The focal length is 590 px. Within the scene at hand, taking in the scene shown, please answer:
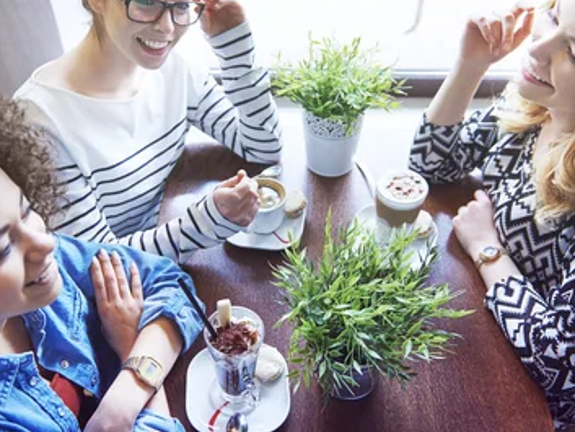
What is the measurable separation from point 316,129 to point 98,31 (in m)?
0.52

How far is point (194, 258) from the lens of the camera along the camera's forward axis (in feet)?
3.91

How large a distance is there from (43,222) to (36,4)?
3.35ft

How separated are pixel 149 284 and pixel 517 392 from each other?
642 mm

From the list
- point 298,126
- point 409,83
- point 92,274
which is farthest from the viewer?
point 409,83

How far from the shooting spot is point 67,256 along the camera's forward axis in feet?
3.40

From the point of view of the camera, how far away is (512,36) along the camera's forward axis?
1.30 metres

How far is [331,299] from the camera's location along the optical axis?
847mm

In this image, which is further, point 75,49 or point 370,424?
point 75,49

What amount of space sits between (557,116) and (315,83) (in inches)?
19.1

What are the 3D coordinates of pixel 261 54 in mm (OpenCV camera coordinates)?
(-98, -600, 2187)

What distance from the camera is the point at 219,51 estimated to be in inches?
56.1

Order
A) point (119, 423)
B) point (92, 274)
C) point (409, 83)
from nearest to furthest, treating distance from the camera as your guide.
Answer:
point (119, 423) → point (92, 274) → point (409, 83)

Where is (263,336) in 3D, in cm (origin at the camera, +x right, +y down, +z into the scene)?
(-4, 19, 94)

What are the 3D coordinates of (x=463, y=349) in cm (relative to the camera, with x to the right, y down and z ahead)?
(30, 23, 102)

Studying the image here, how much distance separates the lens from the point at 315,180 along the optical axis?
1.36 meters

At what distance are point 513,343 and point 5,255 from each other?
807mm

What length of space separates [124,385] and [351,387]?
348 millimetres

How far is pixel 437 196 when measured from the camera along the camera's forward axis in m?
1.36

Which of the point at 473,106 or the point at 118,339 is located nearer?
the point at 118,339

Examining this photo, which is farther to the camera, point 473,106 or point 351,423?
point 473,106

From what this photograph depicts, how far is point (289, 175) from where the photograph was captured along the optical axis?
1.38m

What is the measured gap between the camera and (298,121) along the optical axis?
183cm
